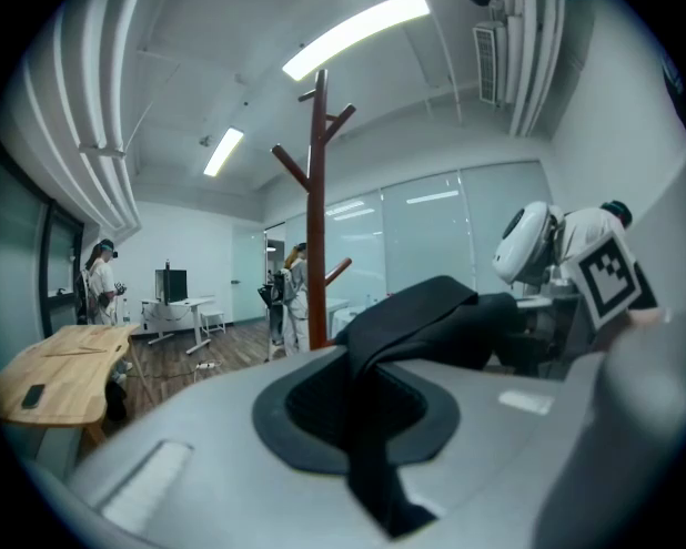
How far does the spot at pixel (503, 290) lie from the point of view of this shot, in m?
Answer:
1.498m
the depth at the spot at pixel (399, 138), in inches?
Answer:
82.4in
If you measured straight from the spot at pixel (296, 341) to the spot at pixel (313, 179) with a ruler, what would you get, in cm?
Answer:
215.8cm
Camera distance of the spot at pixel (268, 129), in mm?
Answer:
2023mm
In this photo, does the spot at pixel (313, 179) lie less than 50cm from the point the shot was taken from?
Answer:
Yes
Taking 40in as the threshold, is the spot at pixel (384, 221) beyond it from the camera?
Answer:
Yes
